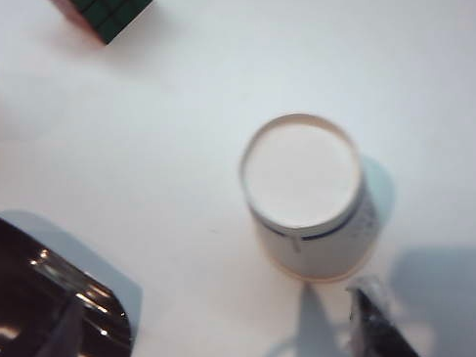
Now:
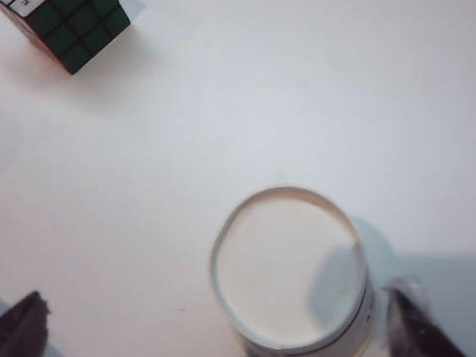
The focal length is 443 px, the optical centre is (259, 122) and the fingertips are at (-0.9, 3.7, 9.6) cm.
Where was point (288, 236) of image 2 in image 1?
[300, 151]
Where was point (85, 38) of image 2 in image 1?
[116, 12]
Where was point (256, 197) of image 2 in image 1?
[273, 122]
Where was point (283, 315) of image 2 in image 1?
[298, 206]
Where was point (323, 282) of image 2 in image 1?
[328, 182]
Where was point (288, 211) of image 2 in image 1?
[300, 133]
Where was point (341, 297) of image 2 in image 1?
[342, 193]
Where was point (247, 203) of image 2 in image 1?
[266, 128]
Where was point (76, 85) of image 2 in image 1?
[111, 53]
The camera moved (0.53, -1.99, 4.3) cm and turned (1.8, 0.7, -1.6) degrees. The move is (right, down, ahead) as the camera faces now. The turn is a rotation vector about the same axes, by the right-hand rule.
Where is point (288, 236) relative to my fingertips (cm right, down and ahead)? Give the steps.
Match in image 1: (300, 151)
Lens distortion: small
With the camera's turn undone = (300, 151) rotated by (-1.8, -0.7, 1.6) degrees = (294, 166)
Parallax in y = 166 - 236 = -70 px
Pixels from centre = 166 - 122 = 44 px
Depth = (focal length * move down - pixels from centre * move ahead) / parallax = (443 * (-1.99) - 44 * 4.3) / (-70) = (-881.57 - 189.2) / (-70) = -1070.77 / (-70) = 15.3 cm
Right of the camera = (x - centre x) * depth / focal length = (288 - 259) * 15.3 / 443 = 1.0 cm
Down from the camera = (y - centre y) * depth / focal length = (236 - 122) * 15.3 / 443 = 3.9 cm
Offset = (right, down, depth) - fingertips = (1.0, 3.9, 15.3) - (-0.9, 3.7, 9.6) = (1.9, 0.2, 5.7) cm
Would the fingertips close on that exact spot? no
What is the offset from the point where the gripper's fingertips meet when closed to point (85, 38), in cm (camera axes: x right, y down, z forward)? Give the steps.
Match in image 1: (116, 12)
Lens distortion: small
With the camera's turn undone = (116, 12) rotated by (-1.8, -0.7, 1.6) degrees = (114, 22)
Parallax in x = 114 - 85 = 29 px
Pixels from centre = 114 - 259 = -145 px
Depth = (focal length * move right - pixels from centre * move ahead) / parallax = (443 * 0.53 - (-145) * 4.3) / 29 = (234.79 - (-623.5)) / 29 = 858.29 / 29 = 29.6 cm
Right of the camera = (x - centre x) * depth / focal length = (85 - 259) * 29.6 / 443 = -11.6 cm
Down from the camera = (y - centre y) * depth / focal length = (38 - 122) * 29.6 / 443 = -5.6 cm
Offset = (right, down, depth) - fingertips = (-11.6, -5.6, 29.6) - (-0.9, 3.7, 9.6) = (-10.7, -9.3, 20.0) cm
Would the fingertips close on that exact spot? no
